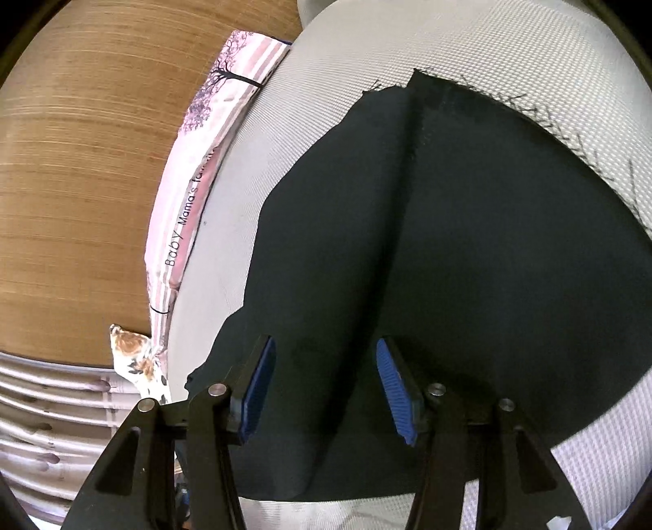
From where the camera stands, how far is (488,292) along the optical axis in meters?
0.086

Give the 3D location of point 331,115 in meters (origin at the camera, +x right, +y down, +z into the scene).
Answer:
(0.006, -0.127, 0.168)

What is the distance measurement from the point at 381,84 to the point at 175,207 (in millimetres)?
410

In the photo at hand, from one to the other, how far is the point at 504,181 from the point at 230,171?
362 millimetres

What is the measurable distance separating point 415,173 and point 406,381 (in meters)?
0.097

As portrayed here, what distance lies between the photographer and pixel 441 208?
4.08 inches

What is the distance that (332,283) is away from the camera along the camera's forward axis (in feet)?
0.432

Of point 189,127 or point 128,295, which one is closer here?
point 189,127

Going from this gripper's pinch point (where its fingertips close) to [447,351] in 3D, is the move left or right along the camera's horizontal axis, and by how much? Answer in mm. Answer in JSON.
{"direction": "right", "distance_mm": 52}

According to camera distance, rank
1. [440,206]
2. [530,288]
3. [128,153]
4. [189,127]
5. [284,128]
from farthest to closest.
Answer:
[128,153] > [189,127] > [284,128] > [440,206] > [530,288]

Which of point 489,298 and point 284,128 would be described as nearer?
point 489,298

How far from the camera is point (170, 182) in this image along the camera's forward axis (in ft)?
1.247

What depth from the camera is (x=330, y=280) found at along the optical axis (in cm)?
13.3

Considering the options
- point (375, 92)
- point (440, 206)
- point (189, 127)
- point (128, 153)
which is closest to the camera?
point (440, 206)

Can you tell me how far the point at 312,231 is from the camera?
14.6 cm

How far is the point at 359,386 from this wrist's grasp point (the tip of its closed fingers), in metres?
0.029

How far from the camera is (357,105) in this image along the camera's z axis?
0.458 ft

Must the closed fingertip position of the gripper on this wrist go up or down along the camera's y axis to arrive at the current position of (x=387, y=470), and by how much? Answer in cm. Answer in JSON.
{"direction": "down", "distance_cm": 6.4}

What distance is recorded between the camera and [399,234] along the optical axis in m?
0.119

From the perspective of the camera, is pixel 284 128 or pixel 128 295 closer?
pixel 284 128

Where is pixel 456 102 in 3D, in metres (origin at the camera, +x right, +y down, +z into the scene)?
(0.067, -0.088, 0.091)

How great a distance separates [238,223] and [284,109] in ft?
0.474

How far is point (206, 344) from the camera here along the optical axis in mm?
333

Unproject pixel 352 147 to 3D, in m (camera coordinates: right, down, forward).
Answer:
(0.017, -0.078, 0.136)

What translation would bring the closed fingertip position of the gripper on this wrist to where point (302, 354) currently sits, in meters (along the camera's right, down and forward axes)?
(-0.013, 0.008, 0.010)

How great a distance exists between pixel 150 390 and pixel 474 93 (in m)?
1.288

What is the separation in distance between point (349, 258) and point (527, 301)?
0.285 ft
